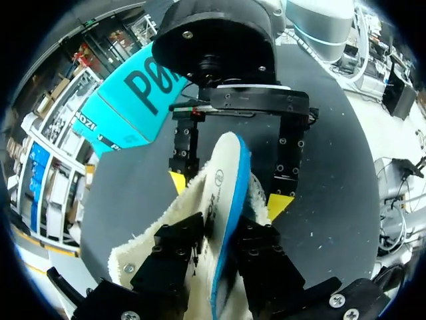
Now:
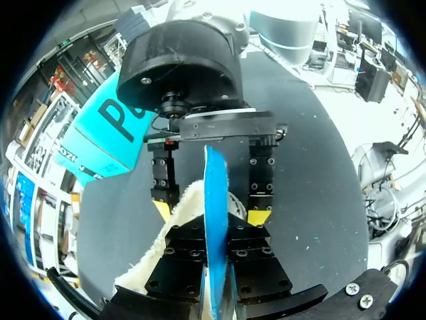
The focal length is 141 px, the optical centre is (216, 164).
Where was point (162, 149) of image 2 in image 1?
[187, 118]
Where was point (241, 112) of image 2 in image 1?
[276, 88]
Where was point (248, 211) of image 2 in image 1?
[270, 195]
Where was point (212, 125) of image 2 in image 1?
[245, 97]
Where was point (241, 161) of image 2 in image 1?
[266, 144]
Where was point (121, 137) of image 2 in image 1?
[145, 109]
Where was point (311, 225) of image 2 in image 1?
[328, 223]
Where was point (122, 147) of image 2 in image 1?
[144, 118]
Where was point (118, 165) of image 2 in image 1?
[139, 137]
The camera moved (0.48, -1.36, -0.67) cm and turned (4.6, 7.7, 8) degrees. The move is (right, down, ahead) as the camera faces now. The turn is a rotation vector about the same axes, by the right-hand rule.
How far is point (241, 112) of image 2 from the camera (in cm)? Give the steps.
Same point in image 1: (276, 88)
Lens distortion: too large to triangulate
Depth by eye ≈ 9.3 cm
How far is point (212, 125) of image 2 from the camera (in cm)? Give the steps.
Same point in image 1: (245, 97)
Lens distortion: too large to triangulate
Depth by eye ≈ 9.9 cm
